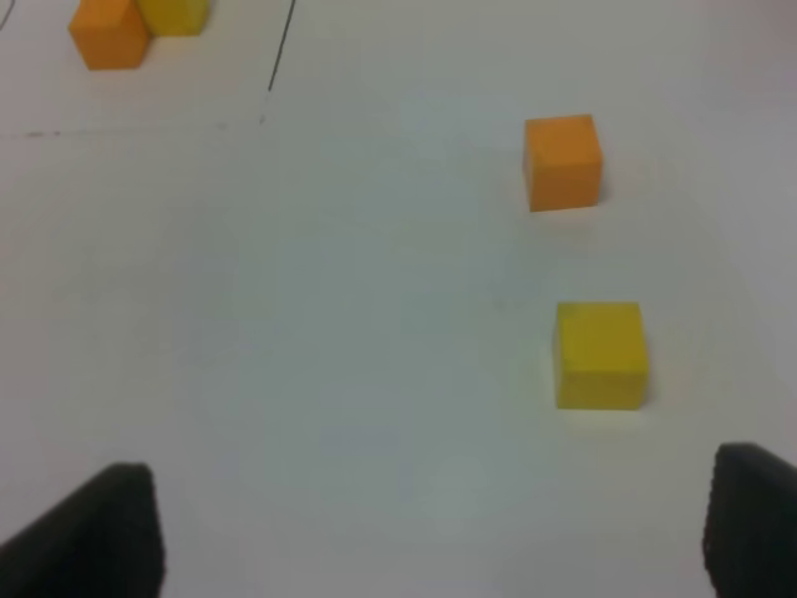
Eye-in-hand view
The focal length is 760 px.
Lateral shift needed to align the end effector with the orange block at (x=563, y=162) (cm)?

9.7 centimetres to the right, more or less.

